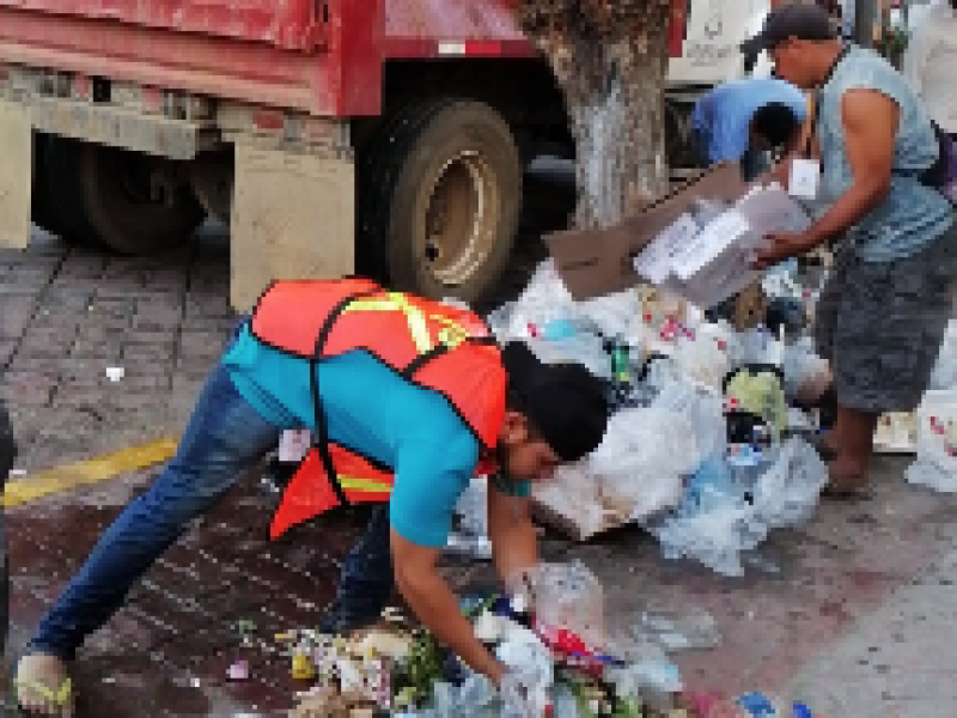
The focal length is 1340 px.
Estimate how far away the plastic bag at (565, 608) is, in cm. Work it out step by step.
Opposite edges: (580, 561), (581, 640)
Physical size ≈ 17.1 cm
Size in the image = √((581 − 580)² + (640 − 561)²) = 79 px
Distance = focal length × physical size / size in the image = 1340 × 17.1 / 79 = 290.1 cm
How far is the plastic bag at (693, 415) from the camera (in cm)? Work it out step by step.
Opposite edges: (654, 396), (724, 439)
Physical size ≈ 25.8 cm
Size in the image = √((724 − 654)² + (439 − 396)²) = 82 px
Distance = focal length × physical size / size in the image = 1340 × 25.8 / 82 = 421.6 cm
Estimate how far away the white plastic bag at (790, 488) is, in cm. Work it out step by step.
Opposite edges: (794, 436), (794, 526)
Physical size ≈ 27.3 cm
Size in the image = 526 − 436 = 90 px
Distance = focal length × physical size / size in the image = 1340 × 27.3 / 90 = 406.5 cm
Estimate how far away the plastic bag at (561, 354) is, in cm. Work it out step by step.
Opposite edges: (522, 340), (609, 364)
Physical size ≈ 30.5 cm
Size in the image = √((609 − 522)² + (364 − 340)²) = 90 px
Distance = focal length × physical size / size in the image = 1340 × 30.5 / 90 = 454.1 cm
